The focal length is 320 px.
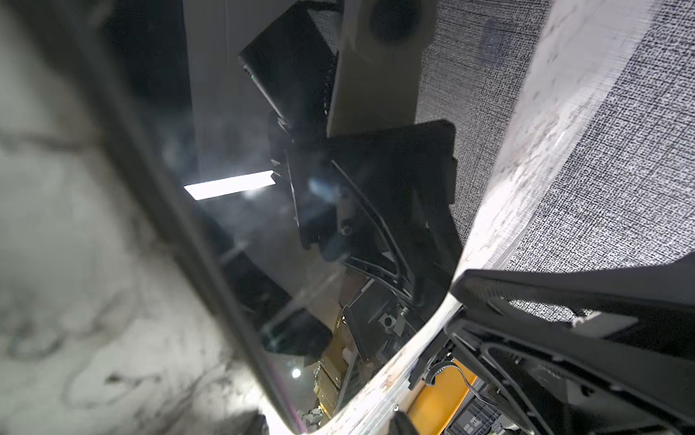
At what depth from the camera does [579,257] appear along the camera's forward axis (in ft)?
1.93

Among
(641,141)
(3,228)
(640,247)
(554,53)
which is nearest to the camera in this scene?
(3,228)

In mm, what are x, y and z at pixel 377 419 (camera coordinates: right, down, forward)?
(31, 201, 320)

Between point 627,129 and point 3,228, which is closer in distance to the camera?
point 3,228

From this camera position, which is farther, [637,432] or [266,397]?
[637,432]

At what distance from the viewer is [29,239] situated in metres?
0.03

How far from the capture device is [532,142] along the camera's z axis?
0.679 ft

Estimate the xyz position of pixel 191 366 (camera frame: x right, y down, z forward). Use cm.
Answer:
(-2.9, 2.6, 5.4)

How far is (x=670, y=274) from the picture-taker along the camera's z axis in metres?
0.12

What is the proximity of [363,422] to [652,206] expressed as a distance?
0.54m

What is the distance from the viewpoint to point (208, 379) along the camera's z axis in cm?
6.0

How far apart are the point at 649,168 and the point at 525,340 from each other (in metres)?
0.56

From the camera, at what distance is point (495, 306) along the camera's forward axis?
132 mm

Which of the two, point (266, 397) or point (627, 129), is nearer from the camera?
point (266, 397)

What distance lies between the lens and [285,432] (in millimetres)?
113

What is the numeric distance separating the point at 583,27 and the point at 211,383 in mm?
199

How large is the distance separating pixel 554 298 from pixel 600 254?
57.4cm

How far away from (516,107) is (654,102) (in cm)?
49.8

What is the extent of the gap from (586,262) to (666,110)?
23.5 centimetres

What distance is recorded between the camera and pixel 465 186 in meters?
0.14

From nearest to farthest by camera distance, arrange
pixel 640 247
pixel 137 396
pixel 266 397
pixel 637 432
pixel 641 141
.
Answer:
pixel 137 396 → pixel 266 397 → pixel 637 432 → pixel 641 141 → pixel 640 247

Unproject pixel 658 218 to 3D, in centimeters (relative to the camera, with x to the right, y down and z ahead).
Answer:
(46.2, 0.4, 51.0)

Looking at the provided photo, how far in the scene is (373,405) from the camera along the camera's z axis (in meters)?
0.26
